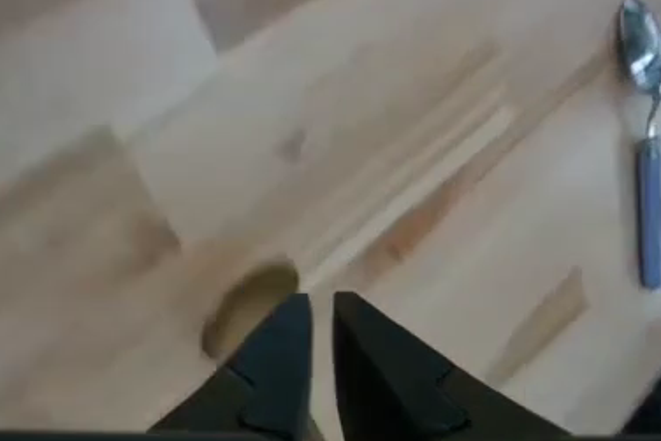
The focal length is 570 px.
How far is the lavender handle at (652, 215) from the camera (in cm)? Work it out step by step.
True size ≈ 9.2 cm
Edges: (652, 137), (652, 289)
Size in the image = 289 − 137 = 152 px
Depth = focal length × true size / size in the image = 570 × 9.2 / 152 = 34.5 cm
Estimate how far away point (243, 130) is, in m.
0.182
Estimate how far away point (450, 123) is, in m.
0.232
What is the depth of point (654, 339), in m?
0.364
